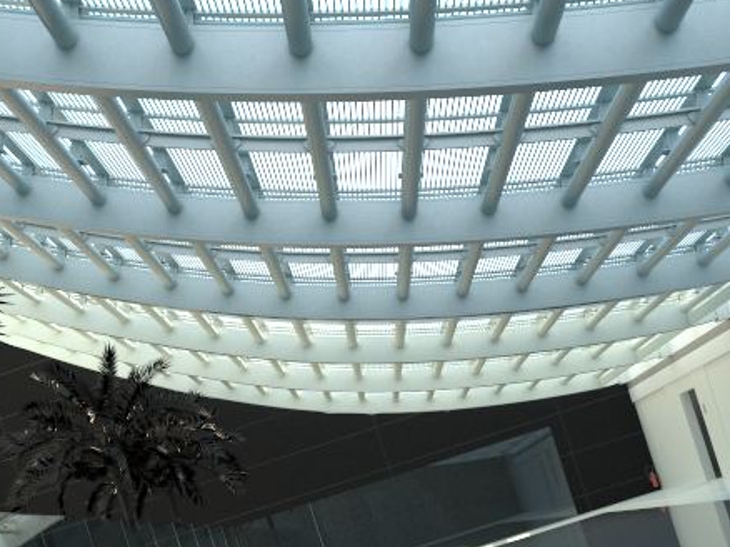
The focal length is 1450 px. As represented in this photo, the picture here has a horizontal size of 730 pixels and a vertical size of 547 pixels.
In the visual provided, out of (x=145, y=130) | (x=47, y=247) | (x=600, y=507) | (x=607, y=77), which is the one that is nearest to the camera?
(x=607, y=77)

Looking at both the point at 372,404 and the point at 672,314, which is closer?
the point at 672,314

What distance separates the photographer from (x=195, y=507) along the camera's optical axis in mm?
42138

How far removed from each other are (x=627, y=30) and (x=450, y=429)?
30951 mm

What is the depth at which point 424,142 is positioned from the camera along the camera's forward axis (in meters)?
15.3

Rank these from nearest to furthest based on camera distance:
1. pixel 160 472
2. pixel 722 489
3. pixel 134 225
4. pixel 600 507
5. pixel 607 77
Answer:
pixel 607 77, pixel 134 225, pixel 722 489, pixel 160 472, pixel 600 507

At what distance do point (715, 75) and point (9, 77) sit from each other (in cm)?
684

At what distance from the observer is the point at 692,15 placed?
12159 millimetres

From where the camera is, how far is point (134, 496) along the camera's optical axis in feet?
133

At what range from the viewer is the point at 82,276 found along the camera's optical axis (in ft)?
79.6

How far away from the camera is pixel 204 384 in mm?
42250

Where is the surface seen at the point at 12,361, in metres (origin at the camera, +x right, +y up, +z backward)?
(-10.49, -2.53, -42.98)

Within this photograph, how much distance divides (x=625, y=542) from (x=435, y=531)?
19546 millimetres

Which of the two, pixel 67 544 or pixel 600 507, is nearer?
pixel 67 544

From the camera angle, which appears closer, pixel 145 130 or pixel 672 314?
pixel 145 130

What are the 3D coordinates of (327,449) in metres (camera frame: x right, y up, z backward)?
(-1.07, -5.09, -42.37)

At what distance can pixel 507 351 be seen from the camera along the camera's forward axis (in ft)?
98.6

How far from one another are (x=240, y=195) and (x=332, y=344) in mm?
13357

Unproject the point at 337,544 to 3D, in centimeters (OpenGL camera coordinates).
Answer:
(-74, -758, -4060)

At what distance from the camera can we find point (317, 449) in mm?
42392

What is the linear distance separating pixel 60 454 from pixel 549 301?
36.7ft

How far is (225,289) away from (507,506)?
757 inches

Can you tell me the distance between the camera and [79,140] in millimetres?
16815
